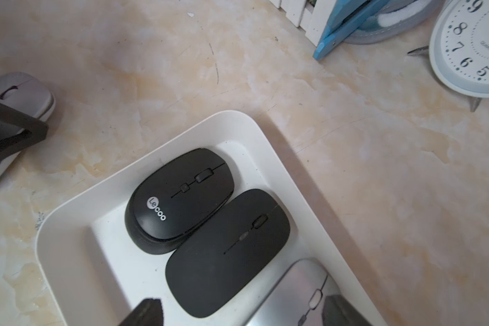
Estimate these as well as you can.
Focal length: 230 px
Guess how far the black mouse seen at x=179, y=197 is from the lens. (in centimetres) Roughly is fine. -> 19 centimetres.
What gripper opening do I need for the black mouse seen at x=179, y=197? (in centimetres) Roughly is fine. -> 6 centimetres.
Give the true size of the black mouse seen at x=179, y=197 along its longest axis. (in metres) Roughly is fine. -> 0.10 metres.
